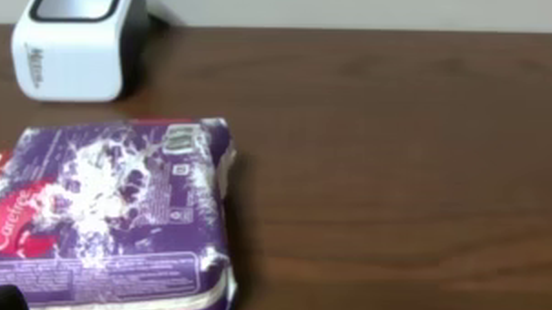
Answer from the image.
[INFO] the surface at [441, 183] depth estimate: 38.4 centimetres.
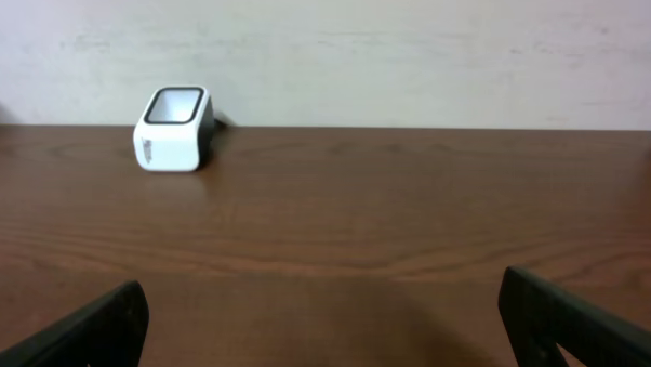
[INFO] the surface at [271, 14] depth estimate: 51.1 centimetres.
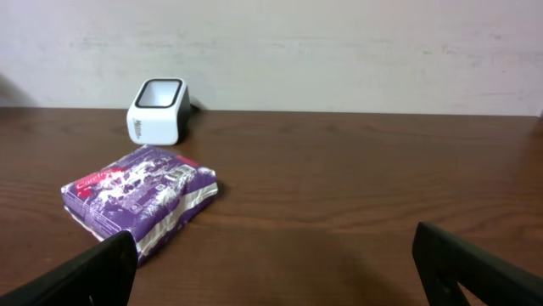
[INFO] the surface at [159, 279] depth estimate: 26.4 centimetres.
